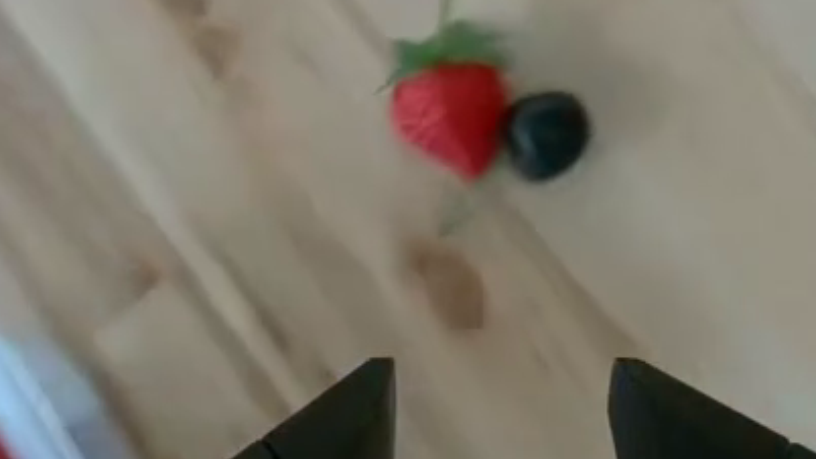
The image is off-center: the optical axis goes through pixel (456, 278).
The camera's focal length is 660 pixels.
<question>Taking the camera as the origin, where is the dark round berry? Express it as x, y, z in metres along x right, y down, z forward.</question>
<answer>(0.024, -0.038, 0.176)</answer>
